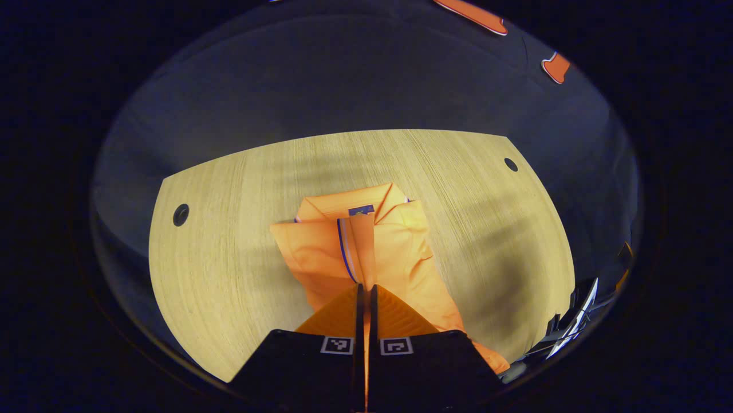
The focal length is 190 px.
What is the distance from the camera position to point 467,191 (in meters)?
0.35

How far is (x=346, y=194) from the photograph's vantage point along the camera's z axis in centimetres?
30.4

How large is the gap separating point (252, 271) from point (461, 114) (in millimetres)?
591

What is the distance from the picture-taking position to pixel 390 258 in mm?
252

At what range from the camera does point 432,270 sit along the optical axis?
0.833 feet

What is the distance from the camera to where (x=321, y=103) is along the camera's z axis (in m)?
0.27

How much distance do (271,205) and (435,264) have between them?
303mm

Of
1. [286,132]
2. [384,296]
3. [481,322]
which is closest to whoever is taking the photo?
[384,296]

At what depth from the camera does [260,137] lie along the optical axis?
30.3 cm

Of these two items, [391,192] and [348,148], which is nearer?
[391,192]

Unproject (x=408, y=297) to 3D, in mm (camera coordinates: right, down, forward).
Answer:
(59, 137, 231)

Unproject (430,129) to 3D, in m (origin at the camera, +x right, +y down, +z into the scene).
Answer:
(0.170, -0.254, 0.429)

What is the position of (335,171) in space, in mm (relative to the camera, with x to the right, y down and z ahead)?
(-61, -90, 342)

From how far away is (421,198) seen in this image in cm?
32.9

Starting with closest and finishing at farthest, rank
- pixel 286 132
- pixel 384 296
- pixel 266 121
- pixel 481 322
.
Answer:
pixel 384 296 → pixel 481 322 → pixel 266 121 → pixel 286 132

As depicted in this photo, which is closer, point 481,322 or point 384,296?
point 384,296

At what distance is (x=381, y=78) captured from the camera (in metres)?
0.23

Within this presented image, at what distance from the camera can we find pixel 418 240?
268mm

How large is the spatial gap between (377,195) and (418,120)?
0.26 m

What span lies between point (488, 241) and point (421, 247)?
153 mm

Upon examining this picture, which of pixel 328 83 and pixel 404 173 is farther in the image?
pixel 404 173

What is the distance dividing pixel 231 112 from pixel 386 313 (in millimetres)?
389

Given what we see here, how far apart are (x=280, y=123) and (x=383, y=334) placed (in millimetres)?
384
